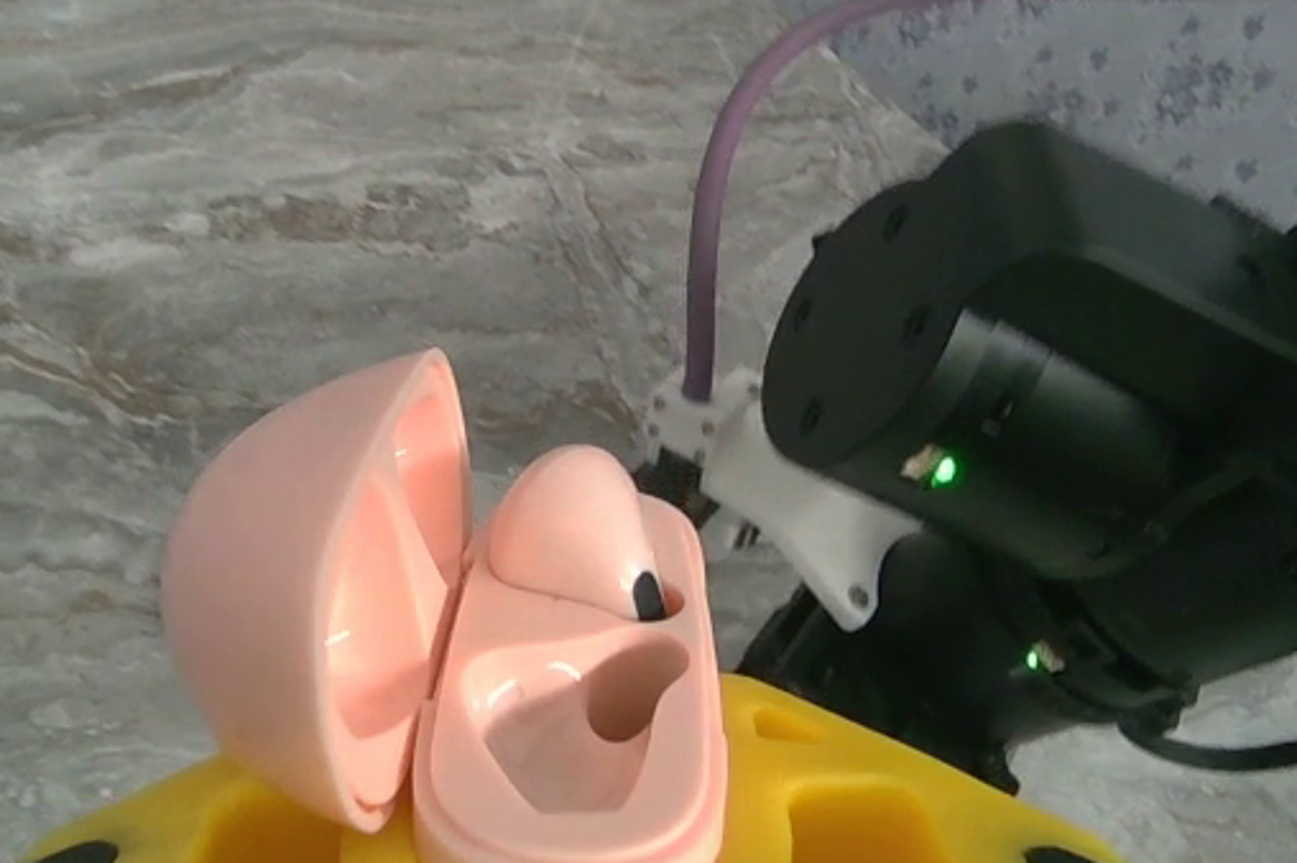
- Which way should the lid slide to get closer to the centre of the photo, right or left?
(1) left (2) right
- (2)
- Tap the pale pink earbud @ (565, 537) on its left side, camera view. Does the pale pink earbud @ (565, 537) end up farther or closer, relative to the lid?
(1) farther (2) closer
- (1)
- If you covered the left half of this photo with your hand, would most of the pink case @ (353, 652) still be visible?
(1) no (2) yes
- (1)
